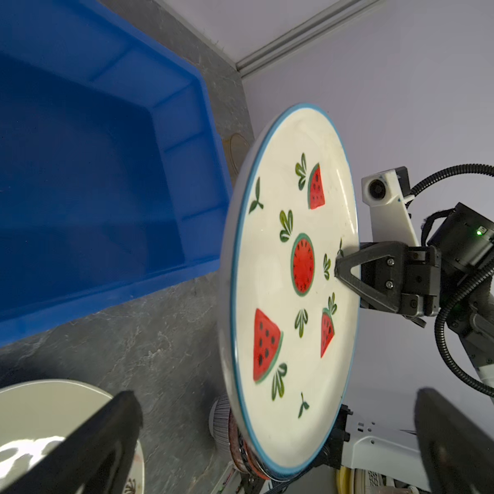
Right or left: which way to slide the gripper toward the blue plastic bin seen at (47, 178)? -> Left
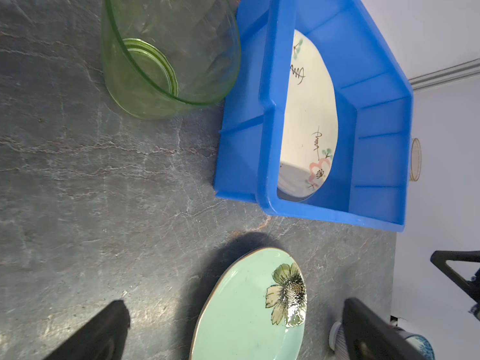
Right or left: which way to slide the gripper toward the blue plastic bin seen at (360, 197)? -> Right
